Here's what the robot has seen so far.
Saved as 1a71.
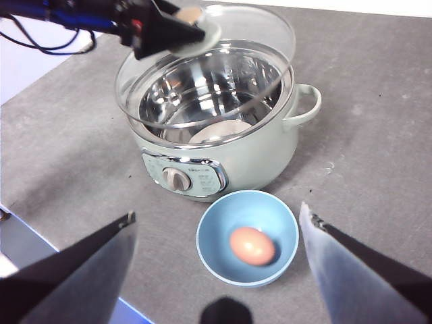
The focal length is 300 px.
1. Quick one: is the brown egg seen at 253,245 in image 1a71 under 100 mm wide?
yes
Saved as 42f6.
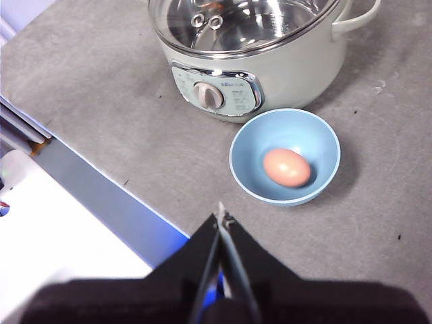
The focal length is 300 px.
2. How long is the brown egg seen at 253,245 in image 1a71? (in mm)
My estimate is 59 mm.
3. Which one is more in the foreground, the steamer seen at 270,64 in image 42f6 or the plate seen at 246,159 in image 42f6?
It looks like the steamer is nearer.
